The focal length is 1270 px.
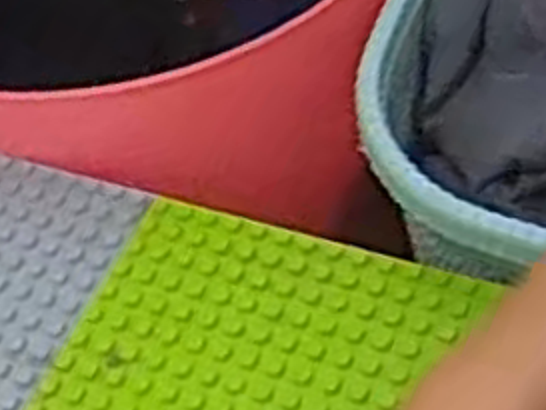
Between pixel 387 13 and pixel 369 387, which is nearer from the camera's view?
pixel 369 387

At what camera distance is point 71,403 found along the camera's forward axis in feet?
2.230

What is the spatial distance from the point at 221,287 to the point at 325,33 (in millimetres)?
159

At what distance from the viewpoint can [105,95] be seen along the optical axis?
2.372 feet

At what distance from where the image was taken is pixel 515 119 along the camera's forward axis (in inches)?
28.80

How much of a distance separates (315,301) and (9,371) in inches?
6.57

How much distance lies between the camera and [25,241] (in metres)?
0.750

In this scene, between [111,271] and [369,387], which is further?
[111,271]

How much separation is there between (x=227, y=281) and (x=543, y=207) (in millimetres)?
190

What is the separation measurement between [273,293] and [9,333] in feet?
0.480

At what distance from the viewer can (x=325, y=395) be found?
25.84 inches

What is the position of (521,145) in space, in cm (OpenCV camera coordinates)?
(14.4, -3.5, 72.4)

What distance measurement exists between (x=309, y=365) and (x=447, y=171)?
0.502 ft

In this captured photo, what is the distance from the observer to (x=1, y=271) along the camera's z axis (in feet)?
2.430

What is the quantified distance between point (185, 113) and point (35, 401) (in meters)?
0.181

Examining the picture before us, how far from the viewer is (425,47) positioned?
29.40 inches

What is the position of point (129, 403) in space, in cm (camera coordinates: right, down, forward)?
(-7.4, 10.3, 67.3)

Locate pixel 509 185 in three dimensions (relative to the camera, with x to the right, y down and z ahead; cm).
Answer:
(13.8, -1.2, 73.1)

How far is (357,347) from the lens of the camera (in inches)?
26.23

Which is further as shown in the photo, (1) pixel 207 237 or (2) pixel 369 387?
(1) pixel 207 237

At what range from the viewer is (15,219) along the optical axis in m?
0.760
